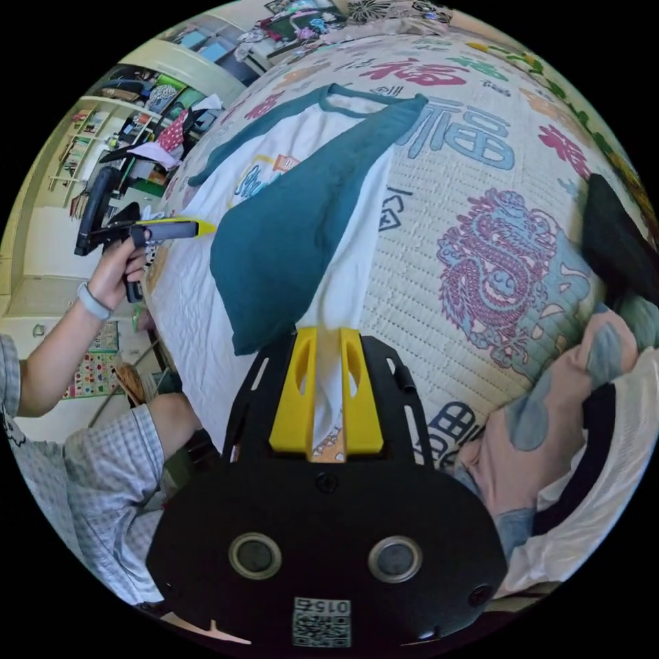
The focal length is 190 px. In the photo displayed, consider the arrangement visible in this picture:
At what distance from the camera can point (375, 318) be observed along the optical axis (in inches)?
5.82

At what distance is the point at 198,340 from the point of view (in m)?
0.255

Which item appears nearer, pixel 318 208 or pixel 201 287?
pixel 318 208

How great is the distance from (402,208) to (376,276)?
0.065 meters

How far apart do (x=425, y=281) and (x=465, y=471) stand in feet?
0.498

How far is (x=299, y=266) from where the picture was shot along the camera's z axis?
0.537 ft

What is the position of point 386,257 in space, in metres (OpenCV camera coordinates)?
(0.043, -0.061, 0.141)

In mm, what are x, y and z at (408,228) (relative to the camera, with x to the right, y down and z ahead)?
(61, -84, 132)

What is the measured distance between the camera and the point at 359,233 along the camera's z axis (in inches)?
5.66

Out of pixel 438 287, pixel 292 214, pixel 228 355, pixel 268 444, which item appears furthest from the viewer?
pixel 228 355

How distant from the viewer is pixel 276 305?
17.7 cm

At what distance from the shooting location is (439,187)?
0.118m

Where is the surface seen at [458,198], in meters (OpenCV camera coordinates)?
(0.104, -0.111, 0.113)

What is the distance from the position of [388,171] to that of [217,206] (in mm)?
268

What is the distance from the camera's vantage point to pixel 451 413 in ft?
0.412

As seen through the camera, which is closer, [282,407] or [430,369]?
[282,407]

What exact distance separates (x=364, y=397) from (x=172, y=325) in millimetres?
401

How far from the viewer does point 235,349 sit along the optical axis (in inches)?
8.17

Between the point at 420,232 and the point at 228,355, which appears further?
the point at 228,355

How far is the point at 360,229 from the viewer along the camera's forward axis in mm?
143

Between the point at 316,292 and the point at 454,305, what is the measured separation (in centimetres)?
10.9

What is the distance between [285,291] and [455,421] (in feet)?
0.602

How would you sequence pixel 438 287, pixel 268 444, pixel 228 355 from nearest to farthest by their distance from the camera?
pixel 268 444 < pixel 438 287 < pixel 228 355
